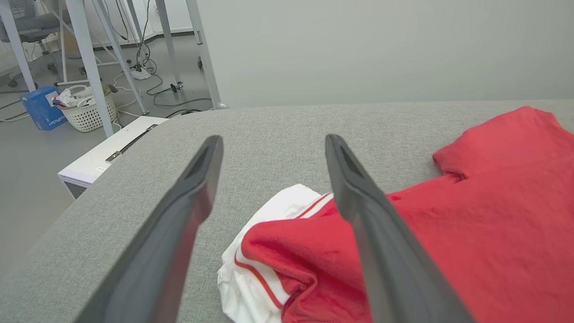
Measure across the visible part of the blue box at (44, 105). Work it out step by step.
Physical span ≈ 21.0 cm
Endpoints: (36, 89), (55, 127)
Span in the image = √((55 − 36)² + (127 − 89)²) = 42 px
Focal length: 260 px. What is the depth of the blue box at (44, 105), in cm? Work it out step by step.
Distance from the camera = focal length × physical span ÷ span in the image = 260 × 21.0 ÷ 42 = 130.0 cm
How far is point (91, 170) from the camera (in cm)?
69.6
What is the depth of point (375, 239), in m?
0.064
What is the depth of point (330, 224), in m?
0.182
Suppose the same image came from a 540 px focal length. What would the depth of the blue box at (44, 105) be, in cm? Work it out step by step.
Distance from the camera = focal length × physical span ÷ span in the image = 540 × 21.0 ÷ 42 = 270.0 cm
